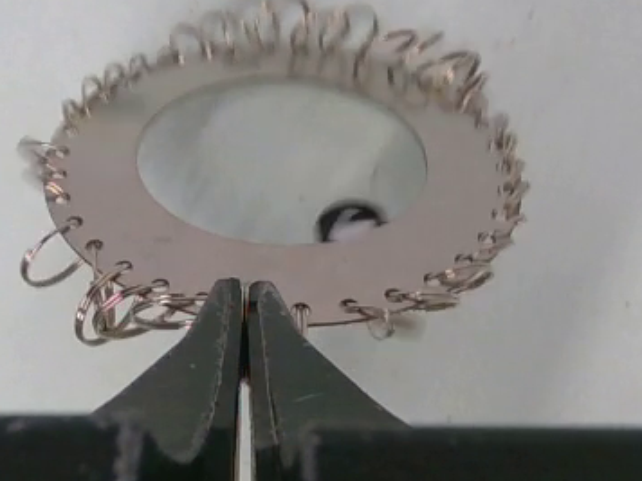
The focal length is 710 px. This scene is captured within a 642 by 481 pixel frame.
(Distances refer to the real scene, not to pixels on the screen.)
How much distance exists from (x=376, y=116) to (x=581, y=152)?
7.4 cm

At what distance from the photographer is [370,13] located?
269mm

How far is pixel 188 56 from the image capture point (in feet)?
0.847

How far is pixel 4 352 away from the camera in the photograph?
26.6 centimetres

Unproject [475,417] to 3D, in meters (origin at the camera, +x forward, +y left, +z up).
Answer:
(0.252, -0.053, -0.061)

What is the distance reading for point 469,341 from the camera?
255 mm

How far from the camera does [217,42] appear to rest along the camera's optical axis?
0.260 m

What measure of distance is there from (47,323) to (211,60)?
119 millimetres

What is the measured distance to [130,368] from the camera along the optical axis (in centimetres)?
26.2

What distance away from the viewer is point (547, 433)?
3.6 cm

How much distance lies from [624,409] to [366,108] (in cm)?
13.7

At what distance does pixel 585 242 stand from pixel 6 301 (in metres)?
0.217

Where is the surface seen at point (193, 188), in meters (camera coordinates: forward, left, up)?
(0.264, 0.048, 0.020)

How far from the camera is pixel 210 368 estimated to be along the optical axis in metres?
0.097
